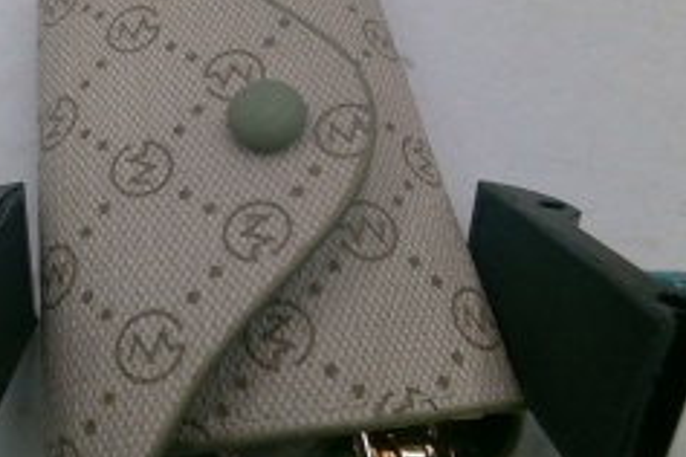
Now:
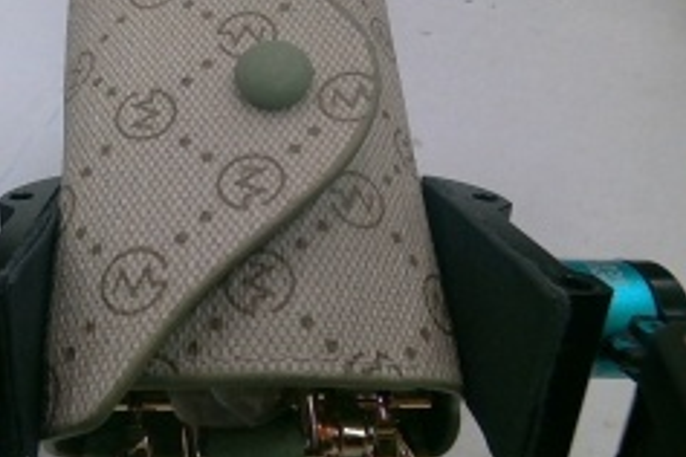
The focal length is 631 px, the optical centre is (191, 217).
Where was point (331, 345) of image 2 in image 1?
moved
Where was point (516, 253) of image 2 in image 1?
on the gripper
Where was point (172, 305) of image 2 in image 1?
moved
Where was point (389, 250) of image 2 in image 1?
moved
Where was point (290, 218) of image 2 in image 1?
moved
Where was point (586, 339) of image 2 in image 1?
on the gripper
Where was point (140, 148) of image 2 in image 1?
moved
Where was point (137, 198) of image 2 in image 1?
moved
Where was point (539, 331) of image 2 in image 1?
on the gripper
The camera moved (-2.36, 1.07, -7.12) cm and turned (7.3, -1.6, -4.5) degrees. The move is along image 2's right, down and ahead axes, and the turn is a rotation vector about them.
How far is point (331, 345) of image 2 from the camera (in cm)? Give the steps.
Same point in image 1: it moved, so can't triangulate
Depth by eye ≈ 7.0 cm
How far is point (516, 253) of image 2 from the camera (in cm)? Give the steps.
Same point in image 1: it moves with the camera, so can't triangulate
Depth by eye ≈ 7.6 cm
